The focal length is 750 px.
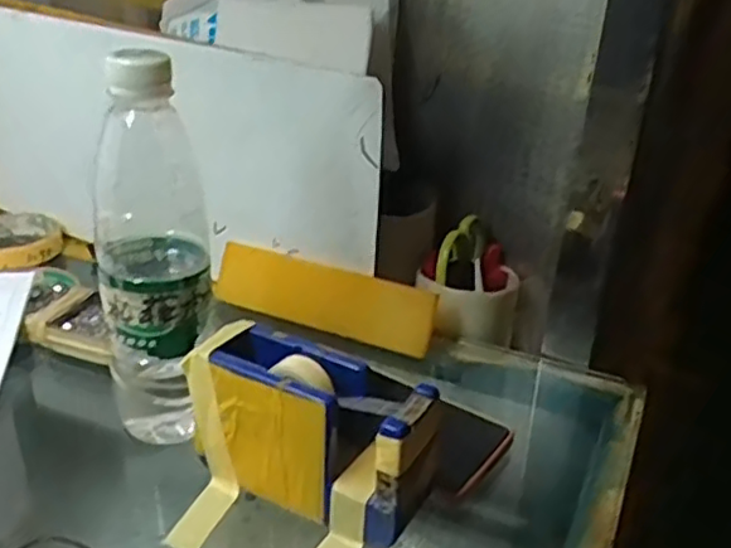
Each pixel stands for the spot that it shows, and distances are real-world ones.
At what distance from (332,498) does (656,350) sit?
2.320ft

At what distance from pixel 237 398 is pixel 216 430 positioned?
3.5 cm

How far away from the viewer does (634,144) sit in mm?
501

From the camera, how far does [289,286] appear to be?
0.599 m

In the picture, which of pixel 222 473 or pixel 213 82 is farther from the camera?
pixel 213 82

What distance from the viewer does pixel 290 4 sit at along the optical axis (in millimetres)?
629

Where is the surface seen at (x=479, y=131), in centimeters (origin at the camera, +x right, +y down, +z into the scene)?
(9.5, -11.8, 62.6)

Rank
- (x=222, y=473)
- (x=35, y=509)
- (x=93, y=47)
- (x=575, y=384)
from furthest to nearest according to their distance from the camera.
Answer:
(x=35, y=509) > (x=93, y=47) > (x=575, y=384) > (x=222, y=473)

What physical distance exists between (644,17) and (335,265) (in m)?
0.283

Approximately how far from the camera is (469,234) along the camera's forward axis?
626 millimetres

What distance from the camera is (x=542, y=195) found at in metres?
0.580

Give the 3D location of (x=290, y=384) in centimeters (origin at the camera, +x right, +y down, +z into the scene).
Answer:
(-3.8, 5.7, 38.2)

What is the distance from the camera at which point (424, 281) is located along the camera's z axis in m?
0.611

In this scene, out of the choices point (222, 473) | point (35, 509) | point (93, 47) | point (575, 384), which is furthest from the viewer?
point (35, 509)

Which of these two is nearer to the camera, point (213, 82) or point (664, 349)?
point (213, 82)

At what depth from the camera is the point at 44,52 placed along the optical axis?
65.4 centimetres

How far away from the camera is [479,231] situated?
0.642 metres

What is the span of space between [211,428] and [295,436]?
6.2 cm

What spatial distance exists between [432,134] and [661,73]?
0.699ft

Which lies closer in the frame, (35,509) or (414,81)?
(414,81)

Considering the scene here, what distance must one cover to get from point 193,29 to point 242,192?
0.579 ft

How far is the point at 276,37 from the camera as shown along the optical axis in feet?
2.086

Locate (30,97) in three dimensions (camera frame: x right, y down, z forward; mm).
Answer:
(-304, -160, 689)
